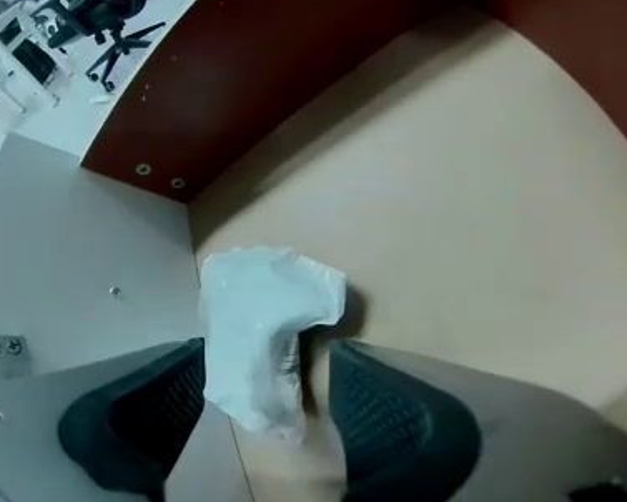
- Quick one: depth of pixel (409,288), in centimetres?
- About 17.2 centimetres.
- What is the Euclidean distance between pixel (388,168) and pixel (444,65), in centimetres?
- Roughly 10.1 centimetres.
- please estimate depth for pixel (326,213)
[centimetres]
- I'd estimate 20.0 centimetres.
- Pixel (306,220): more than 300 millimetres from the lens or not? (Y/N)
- N.
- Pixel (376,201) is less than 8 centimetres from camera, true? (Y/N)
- N.
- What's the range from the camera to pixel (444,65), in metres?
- It's 0.167 metres away.
